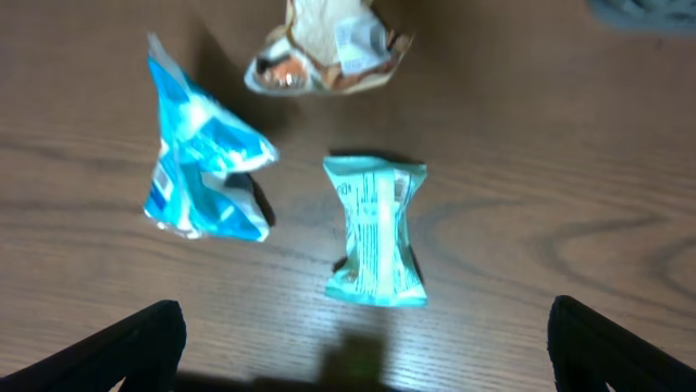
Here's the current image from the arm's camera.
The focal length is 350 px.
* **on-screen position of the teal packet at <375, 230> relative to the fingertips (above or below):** Above.
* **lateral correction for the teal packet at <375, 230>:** Right.
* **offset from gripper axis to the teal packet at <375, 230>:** 2.0 cm right and 7.3 cm down.
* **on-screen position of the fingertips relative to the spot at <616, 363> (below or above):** Above.
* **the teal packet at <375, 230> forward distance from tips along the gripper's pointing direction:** 16.6 cm.
